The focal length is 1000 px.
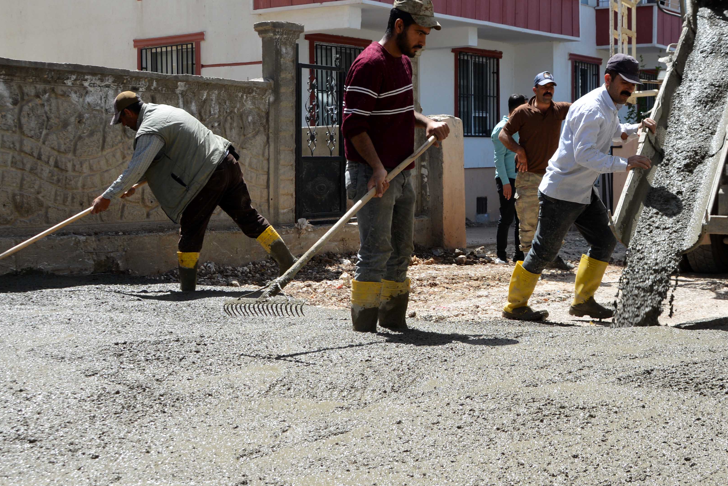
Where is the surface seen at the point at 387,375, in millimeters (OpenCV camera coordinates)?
(106, 570, 4340)

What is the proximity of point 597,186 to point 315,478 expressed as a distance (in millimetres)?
13341

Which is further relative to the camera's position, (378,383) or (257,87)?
(257,87)

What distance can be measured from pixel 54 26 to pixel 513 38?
28.5 feet

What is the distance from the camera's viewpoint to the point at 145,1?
17.9 m

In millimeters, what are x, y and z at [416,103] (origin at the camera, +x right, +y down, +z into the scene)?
(731, -1936, 13866)

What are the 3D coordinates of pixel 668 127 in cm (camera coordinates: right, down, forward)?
(226, -86, 723)

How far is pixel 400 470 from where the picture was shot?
124 inches

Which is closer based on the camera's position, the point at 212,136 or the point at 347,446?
the point at 347,446

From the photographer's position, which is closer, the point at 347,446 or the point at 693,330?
the point at 347,446

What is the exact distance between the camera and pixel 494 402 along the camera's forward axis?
12.3ft

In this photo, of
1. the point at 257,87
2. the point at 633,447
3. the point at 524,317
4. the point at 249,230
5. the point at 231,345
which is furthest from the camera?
the point at 257,87

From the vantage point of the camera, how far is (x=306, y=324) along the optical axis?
18.9 ft

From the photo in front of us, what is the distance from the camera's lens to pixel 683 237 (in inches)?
243

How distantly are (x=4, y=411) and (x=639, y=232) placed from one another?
4.10 meters

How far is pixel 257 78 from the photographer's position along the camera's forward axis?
13.6m

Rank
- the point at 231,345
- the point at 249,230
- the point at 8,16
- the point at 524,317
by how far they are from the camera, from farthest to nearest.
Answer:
the point at 8,16 > the point at 249,230 > the point at 524,317 > the point at 231,345

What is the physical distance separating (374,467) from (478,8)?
49.6ft

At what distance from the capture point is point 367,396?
4.03m

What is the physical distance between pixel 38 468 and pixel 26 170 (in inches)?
208

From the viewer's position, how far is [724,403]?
366 centimetres

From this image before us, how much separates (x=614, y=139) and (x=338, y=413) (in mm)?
3402

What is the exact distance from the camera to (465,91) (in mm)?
18876
